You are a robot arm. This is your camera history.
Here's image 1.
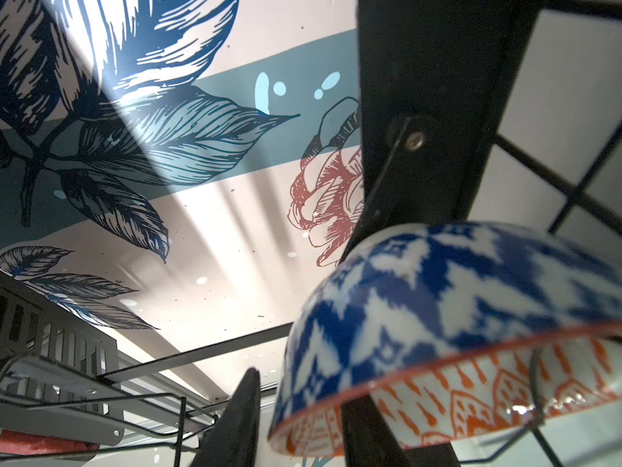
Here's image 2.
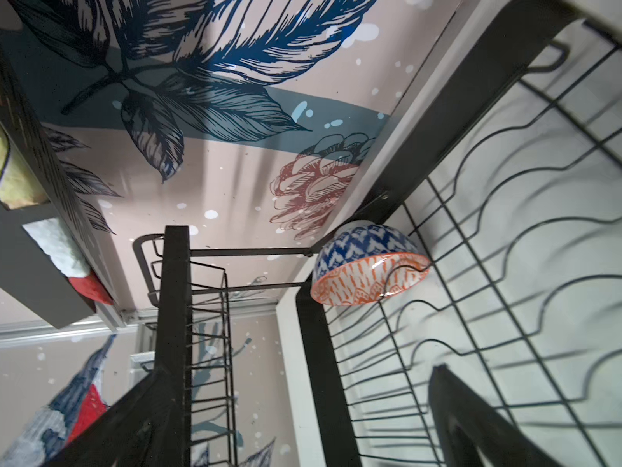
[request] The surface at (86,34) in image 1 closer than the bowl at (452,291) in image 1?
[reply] Nope
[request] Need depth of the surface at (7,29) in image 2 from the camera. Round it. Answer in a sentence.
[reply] The distance from the camera to the surface at (7,29) in image 2 comes out to 21 centimeters.
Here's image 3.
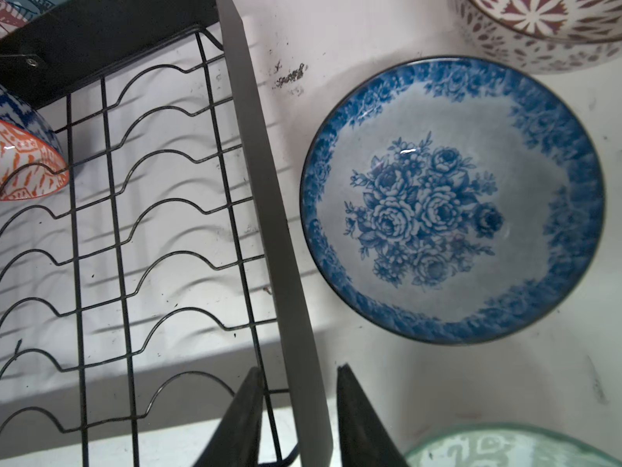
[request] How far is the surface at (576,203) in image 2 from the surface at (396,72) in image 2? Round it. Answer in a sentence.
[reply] In the real scene, the surface at (576,203) in image 2 and the surface at (396,72) in image 2 are separated by 23 centimeters, point to point.
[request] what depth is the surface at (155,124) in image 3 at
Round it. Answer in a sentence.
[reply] Seen from the camera, the surface at (155,124) in image 3 lies at a depth of 21 centimeters.
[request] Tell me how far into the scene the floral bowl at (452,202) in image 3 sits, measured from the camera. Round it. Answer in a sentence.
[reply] Looking through the camera, the floral bowl at (452,202) in image 3 is about 16 centimeters away.
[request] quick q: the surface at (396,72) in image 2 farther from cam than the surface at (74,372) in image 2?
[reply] Nope
